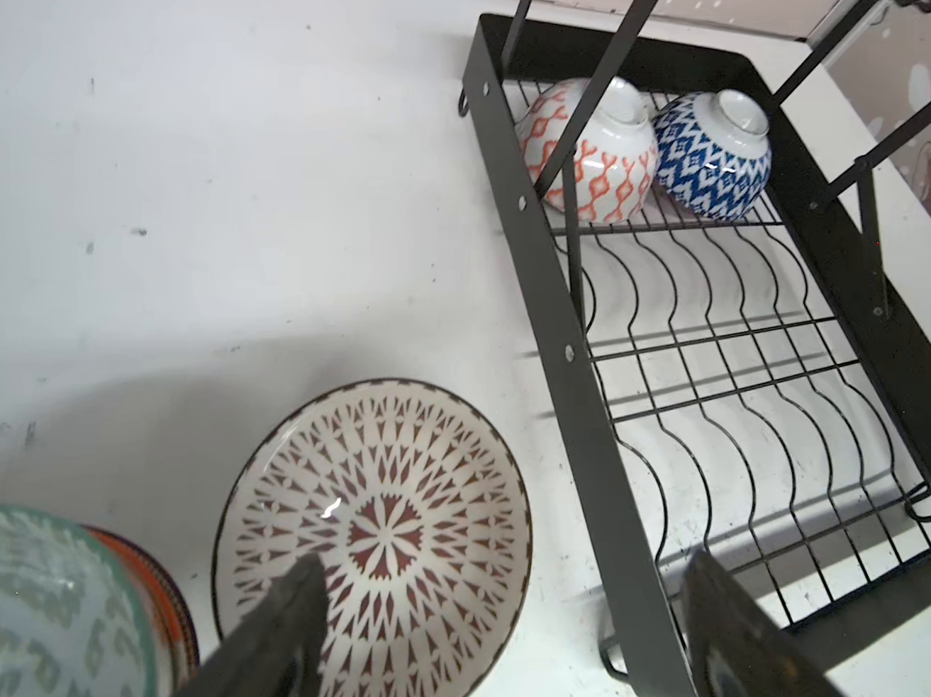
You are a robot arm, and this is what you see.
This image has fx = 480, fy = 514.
the blue-patterned bowl seen at (x=710, y=127) less than 20 centimeters from the end effector fingertips
No
